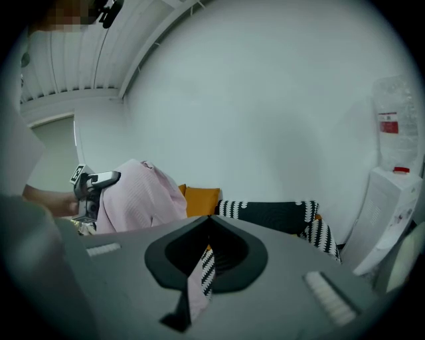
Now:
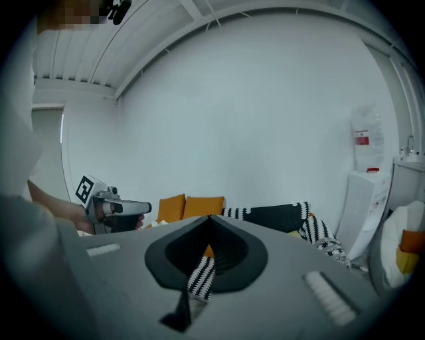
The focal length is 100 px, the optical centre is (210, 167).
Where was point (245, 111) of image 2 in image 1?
[237, 93]
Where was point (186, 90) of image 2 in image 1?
[178, 81]
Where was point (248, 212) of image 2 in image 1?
[243, 206]
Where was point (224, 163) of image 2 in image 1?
[218, 154]
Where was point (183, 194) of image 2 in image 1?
[184, 185]
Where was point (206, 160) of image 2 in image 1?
[201, 151]
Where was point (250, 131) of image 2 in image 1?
[244, 115]
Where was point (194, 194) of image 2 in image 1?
[193, 185]
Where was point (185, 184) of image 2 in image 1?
[185, 175]
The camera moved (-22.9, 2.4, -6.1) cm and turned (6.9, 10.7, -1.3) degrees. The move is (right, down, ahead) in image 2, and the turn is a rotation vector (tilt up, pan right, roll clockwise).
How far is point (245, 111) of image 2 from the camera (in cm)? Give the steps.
In image 1: (237, 93)
Lens distortion: too large to triangulate
Depth ≈ 81.2 cm
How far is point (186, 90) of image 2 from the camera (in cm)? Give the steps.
In image 1: (178, 81)
Lens distortion: too large to triangulate
Depth ≈ 98.3 cm
